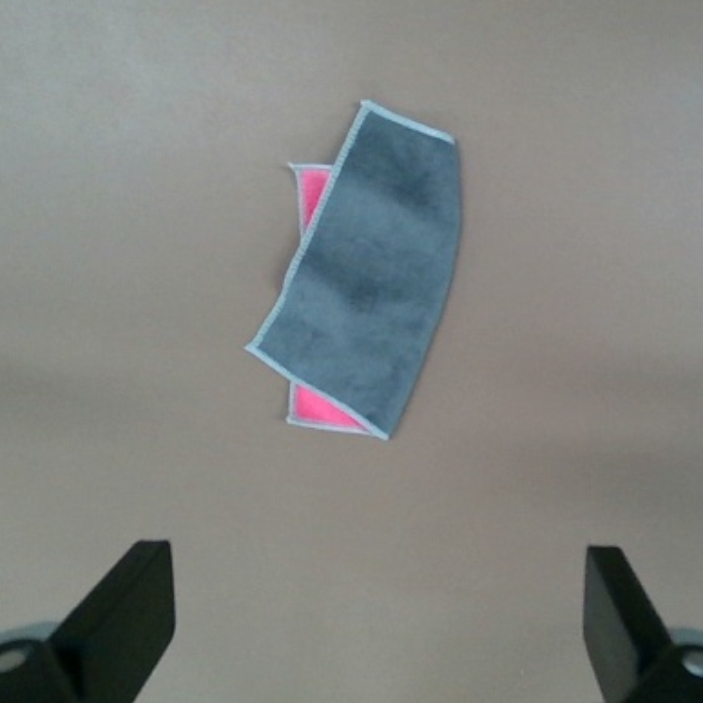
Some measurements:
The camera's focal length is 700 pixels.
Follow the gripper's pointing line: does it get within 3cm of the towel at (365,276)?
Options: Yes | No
No
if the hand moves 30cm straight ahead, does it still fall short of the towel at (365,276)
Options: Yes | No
Yes
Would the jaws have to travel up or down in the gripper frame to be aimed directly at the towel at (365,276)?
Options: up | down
up
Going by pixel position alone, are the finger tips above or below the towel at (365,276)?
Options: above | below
below
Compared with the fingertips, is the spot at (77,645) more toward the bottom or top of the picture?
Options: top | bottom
bottom
